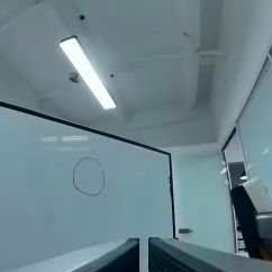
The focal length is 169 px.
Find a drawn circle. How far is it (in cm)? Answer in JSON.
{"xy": [88, 177], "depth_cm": 74.5}
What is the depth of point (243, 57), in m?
1.431
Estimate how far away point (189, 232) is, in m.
2.735
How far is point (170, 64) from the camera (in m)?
2.313
